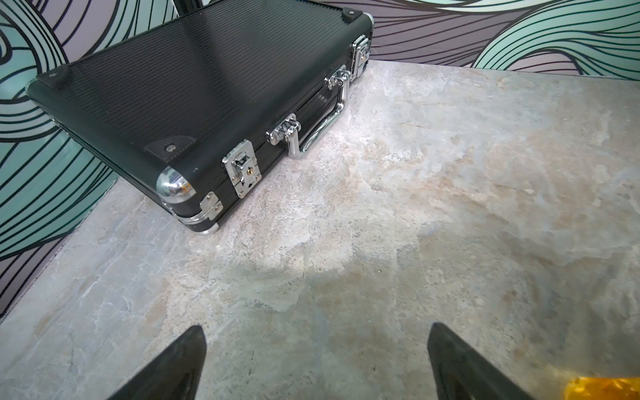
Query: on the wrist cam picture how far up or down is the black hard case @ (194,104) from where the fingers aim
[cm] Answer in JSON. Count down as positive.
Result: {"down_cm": -7.4}
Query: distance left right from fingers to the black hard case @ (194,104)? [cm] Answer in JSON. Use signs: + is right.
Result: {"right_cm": -9.5}
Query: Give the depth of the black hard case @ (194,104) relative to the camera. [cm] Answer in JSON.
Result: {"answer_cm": 17.5}
